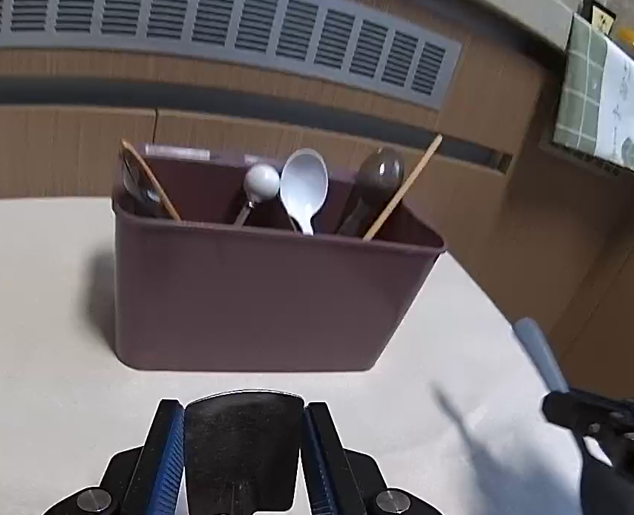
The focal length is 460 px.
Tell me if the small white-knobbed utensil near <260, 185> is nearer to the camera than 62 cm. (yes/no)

yes

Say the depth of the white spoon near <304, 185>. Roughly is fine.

approx. 28 cm

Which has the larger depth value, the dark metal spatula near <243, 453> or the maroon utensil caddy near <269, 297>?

the maroon utensil caddy

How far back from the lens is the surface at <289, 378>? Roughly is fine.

approx. 28 cm

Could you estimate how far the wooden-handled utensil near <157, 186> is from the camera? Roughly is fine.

approx. 25 cm

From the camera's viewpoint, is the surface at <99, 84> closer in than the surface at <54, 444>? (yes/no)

no

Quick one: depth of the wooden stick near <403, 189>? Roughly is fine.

approx. 31 cm

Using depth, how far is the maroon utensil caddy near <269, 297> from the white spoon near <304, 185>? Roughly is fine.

approx. 8 cm

